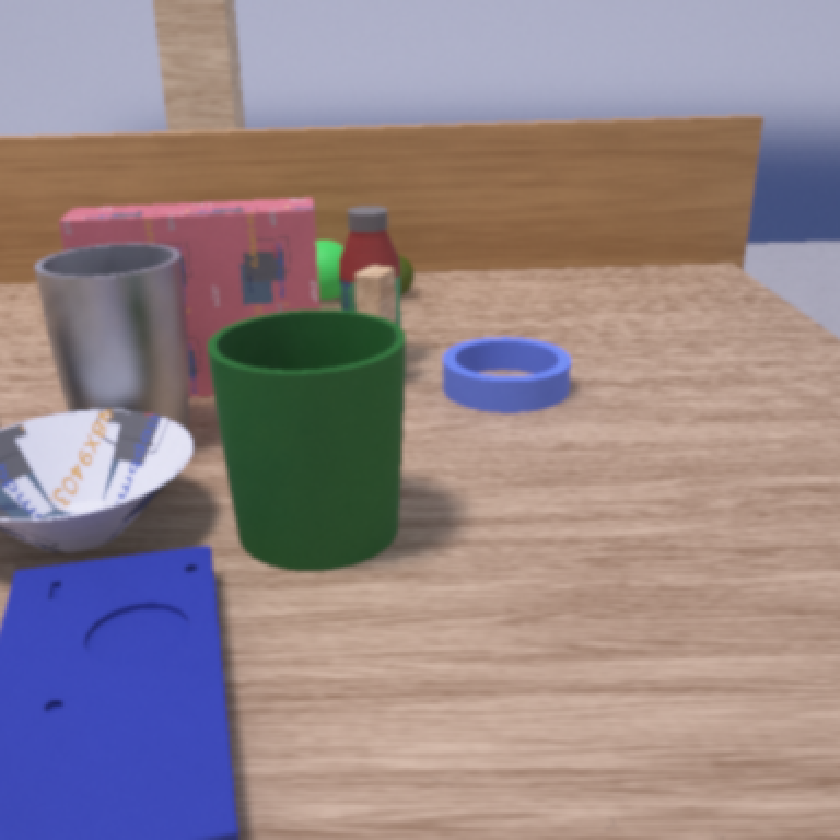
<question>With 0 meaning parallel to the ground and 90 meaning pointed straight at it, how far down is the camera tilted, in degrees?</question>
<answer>24</answer>
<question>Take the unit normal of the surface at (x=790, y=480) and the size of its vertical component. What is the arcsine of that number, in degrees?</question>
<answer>90</answer>
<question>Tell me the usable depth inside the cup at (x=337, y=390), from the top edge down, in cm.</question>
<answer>10</answer>
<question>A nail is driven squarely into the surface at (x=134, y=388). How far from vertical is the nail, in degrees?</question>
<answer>86</answer>
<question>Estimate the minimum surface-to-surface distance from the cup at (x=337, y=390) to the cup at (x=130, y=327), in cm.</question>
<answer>8</answer>
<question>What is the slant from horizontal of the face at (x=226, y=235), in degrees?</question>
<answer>90</answer>
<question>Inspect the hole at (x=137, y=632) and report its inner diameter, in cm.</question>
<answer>4</answer>
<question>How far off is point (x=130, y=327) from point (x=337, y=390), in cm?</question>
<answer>18</answer>
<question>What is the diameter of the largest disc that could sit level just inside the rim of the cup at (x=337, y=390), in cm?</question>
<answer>9</answer>
